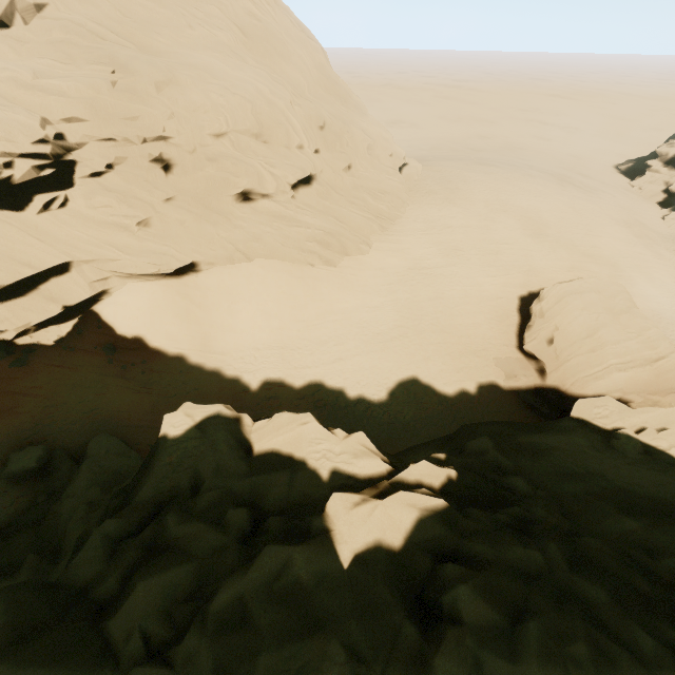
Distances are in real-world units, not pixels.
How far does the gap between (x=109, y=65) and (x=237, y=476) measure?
24.6 metres

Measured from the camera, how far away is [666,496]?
35.4 feet

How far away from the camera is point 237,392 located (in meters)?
21.4

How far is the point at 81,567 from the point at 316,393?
1646cm

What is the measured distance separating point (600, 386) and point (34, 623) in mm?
26272

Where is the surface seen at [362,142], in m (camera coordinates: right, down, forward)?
(2.36, -18.52, 32.12)

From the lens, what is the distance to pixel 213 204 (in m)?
23.6

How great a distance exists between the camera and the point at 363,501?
20.6 ft

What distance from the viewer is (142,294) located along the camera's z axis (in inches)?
855

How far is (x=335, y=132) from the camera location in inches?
1184

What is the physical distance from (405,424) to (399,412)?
0.88 m

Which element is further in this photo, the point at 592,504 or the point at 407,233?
the point at 407,233

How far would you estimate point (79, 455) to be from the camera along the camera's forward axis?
51.7ft

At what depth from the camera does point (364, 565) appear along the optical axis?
5.31 meters

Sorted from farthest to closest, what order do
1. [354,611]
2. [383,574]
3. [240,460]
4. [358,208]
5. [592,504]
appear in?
[358,208] > [592,504] > [240,460] > [383,574] > [354,611]

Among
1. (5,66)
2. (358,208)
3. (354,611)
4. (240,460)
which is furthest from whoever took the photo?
(358,208)

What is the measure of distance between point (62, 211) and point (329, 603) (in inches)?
938

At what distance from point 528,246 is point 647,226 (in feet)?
82.5

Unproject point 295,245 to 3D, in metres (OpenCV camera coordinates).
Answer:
(-3.21, -7.10, 25.97)

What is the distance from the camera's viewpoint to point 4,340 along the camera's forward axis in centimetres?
1816

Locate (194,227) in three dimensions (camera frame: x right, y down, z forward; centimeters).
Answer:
(-968, -747, 2286)

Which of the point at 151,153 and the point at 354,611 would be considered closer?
the point at 354,611

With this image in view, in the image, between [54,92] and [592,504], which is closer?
[592,504]
